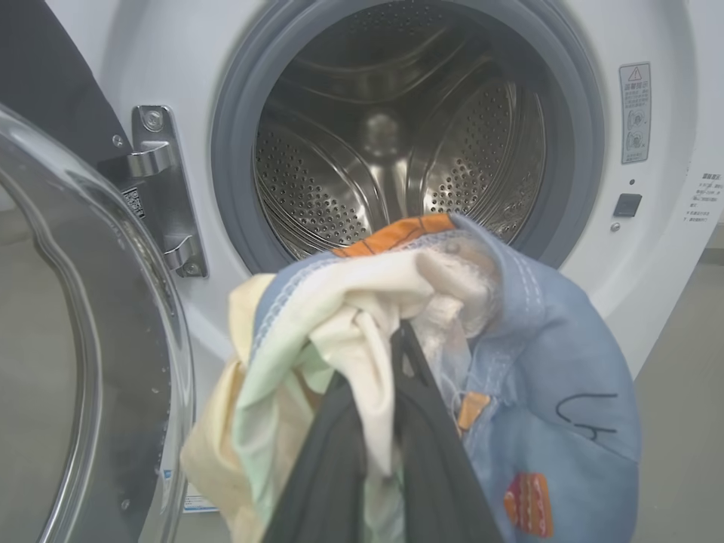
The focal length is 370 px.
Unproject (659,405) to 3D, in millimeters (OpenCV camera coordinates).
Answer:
(580, 263, 679)

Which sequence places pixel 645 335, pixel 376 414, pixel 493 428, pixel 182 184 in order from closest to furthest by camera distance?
pixel 376 414, pixel 493 428, pixel 182 184, pixel 645 335

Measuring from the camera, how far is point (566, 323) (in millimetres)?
101

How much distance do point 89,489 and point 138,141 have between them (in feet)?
0.713

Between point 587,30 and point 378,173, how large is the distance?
38.2cm

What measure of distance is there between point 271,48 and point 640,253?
0.367 metres

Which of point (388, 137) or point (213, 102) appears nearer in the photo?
point (213, 102)

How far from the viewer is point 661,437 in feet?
2.028

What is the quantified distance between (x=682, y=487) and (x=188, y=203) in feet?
2.587

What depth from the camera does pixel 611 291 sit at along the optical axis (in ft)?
1.183

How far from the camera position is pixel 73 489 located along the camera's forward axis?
0.210 meters

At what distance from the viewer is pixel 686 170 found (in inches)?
11.40

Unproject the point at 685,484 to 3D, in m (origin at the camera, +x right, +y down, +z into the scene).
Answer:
(0.513, 0.341, 0.544)

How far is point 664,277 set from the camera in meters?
0.345

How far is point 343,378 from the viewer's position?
0.078m

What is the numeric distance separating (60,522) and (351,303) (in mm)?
228

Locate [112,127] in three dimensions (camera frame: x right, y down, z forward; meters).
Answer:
(-0.148, -0.086, 0.228)

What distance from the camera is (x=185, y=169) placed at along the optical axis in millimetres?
282

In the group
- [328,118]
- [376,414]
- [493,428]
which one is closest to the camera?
[376,414]

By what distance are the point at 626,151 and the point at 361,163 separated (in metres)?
0.384

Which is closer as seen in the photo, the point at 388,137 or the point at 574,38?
the point at 574,38

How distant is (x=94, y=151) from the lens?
22.4 cm

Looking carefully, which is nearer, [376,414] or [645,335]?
[376,414]
